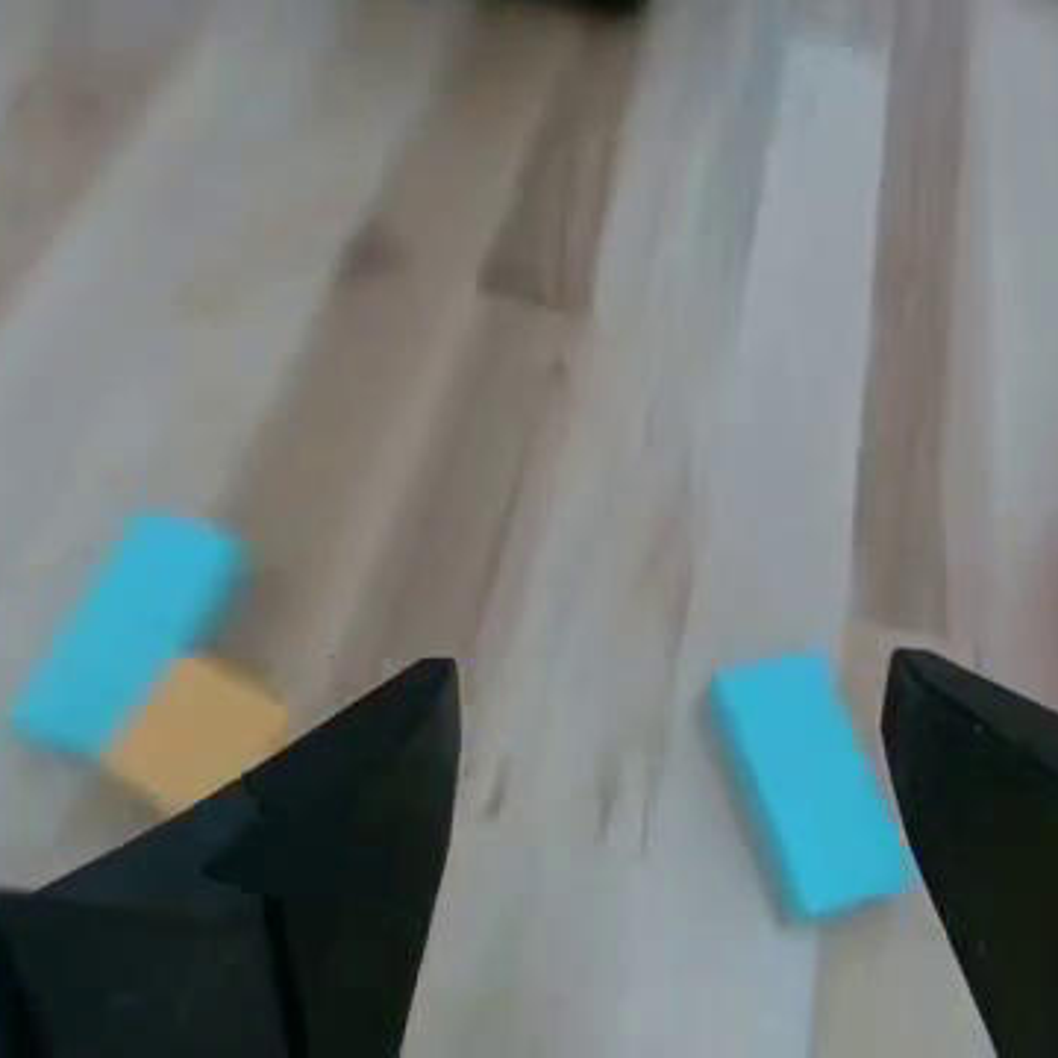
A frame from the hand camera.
1. Compared to 50mm, is the light-blue block @ 827,839 wider?
nope
2. The light-blue block @ 827,839, length end to end? Answer in mm. No need to be exact.
60mm
3. what depth is the orange block @ 207,733 at
Answer in mm. No need to be exact.
197mm
4. How far away from the viewer does the light-blue block @ 827,839 sit? Answer in mm. No need to be exact.
219mm
